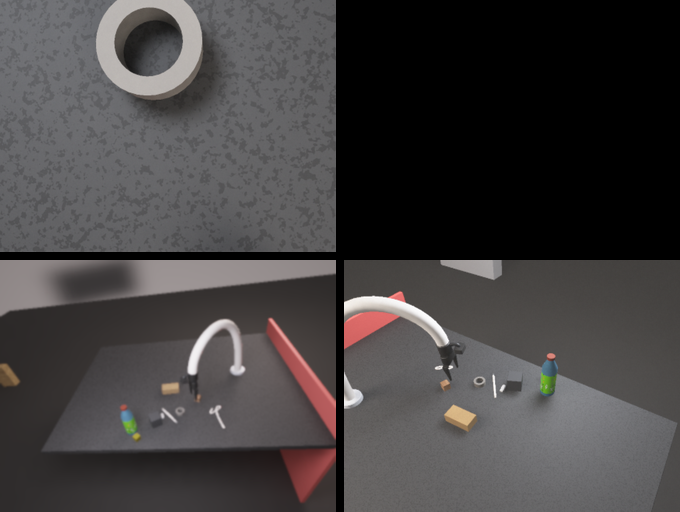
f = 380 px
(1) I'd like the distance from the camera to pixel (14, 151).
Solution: About 202 millimeters.
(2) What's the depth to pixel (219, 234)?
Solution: About 189 millimeters.
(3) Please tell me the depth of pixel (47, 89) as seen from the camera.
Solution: About 202 millimeters.
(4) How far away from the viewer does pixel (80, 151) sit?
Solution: About 198 millimeters.
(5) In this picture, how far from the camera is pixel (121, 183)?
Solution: About 195 millimeters.
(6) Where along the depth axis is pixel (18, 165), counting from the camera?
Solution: About 202 millimeters.
